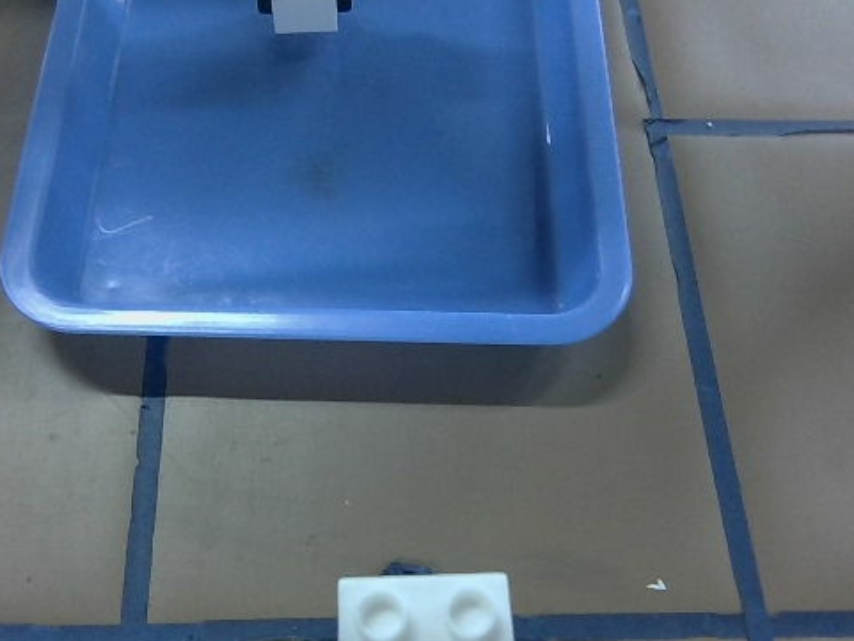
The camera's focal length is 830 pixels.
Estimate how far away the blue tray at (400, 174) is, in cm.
36.7
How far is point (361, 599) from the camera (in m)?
0.154
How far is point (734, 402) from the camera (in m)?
0.353
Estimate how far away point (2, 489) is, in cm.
33.6
